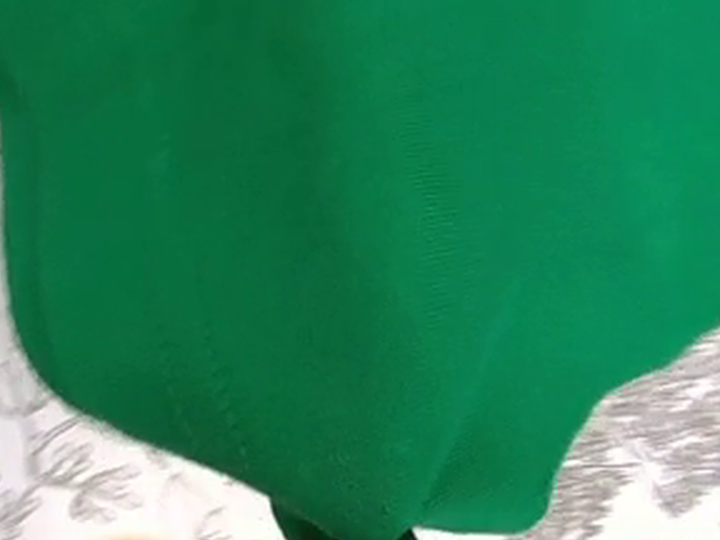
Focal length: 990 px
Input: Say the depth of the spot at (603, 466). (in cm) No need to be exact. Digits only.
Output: 30
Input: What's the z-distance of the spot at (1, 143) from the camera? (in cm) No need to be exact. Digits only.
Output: 22
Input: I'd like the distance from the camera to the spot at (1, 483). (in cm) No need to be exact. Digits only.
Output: 26
